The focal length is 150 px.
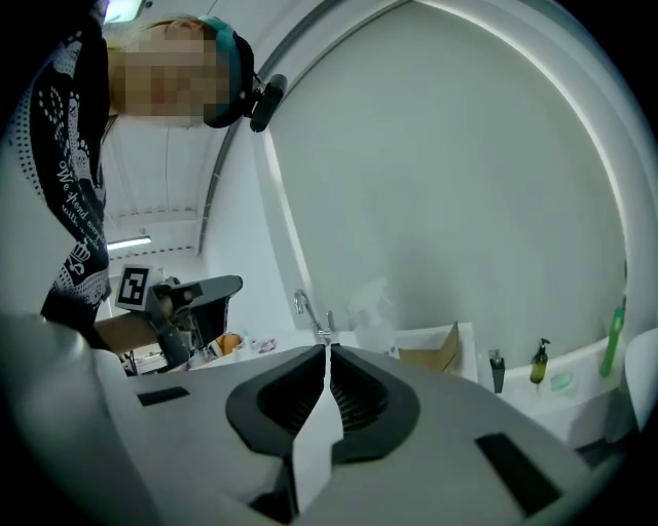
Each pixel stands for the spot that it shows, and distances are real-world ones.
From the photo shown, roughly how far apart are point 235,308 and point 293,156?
175.8cm

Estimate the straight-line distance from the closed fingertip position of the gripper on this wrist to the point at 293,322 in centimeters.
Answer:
80.5

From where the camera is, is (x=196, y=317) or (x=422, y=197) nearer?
(x=196, y=317)

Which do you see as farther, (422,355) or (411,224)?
(411,224)

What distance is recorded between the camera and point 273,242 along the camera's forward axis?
2.885ft

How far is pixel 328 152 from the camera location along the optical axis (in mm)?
748

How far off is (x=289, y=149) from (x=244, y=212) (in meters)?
0.588

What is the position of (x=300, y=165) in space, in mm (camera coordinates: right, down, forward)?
(-186, -636, 894)

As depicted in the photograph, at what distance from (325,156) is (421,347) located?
0.975 meters

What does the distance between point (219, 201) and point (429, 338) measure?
7.763 feet

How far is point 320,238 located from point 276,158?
803mm

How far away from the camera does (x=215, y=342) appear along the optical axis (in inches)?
60.55

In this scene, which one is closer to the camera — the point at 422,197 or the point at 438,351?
the point at 438,351

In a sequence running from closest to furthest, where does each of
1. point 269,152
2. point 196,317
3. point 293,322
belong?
point 196,317, point 293,322, point 269,152

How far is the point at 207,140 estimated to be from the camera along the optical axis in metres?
1.227

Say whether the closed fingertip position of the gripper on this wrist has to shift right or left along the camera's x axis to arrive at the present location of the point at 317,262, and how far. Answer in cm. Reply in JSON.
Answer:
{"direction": "left", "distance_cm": 6.6}

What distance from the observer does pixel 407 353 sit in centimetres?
39.7

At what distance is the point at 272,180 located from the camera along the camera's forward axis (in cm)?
100.2

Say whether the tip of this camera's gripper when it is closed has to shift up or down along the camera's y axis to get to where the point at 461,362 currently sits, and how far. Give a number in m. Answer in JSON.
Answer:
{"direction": "down", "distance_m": 0.174}

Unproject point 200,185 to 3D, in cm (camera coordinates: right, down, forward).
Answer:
(-185.3, -114.5, 172.0)

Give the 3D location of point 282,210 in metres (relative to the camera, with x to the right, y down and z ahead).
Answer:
(-0.320, -0.369, 0.993)

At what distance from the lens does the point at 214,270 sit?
7.619 feet

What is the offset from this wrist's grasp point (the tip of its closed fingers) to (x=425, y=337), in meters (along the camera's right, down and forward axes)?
(0.302, 0.173, 0.306)

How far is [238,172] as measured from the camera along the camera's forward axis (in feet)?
3.797

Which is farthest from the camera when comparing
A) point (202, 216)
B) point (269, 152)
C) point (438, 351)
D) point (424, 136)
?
point (202, 216)

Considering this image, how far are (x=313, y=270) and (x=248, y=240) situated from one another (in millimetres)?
593

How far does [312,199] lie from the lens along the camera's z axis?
870mm
